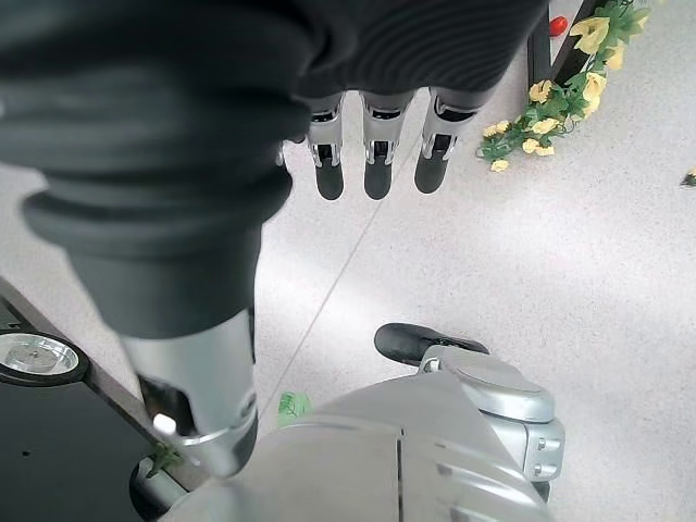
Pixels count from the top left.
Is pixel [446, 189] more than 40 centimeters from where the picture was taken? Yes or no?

yes

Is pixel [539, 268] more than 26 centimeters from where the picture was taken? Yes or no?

yes

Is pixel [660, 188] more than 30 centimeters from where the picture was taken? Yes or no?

yes

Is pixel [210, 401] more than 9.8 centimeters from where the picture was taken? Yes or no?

no

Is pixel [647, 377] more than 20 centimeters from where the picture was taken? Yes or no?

yes

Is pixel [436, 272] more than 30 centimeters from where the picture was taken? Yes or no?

yes

